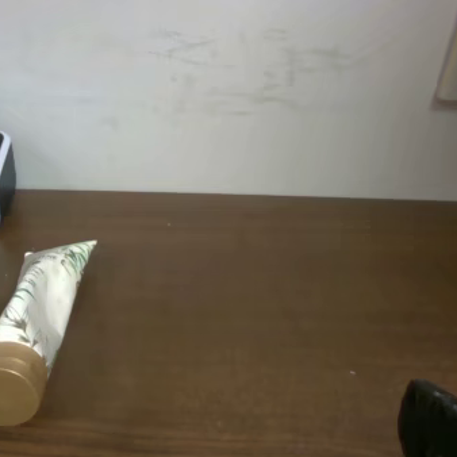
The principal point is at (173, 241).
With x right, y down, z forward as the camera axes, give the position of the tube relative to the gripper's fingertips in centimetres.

(-10.1, 4.9, 17.3)

